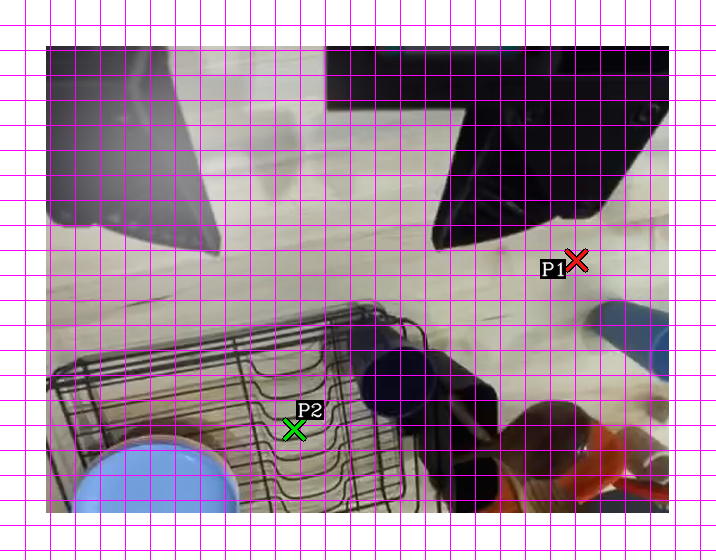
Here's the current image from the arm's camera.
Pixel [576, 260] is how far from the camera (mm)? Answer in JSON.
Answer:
{"answer_mm": 600}
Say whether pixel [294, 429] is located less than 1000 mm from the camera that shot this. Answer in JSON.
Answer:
{"answer": true}
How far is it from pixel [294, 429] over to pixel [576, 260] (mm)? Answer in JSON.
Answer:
{"answer_mm": 404}
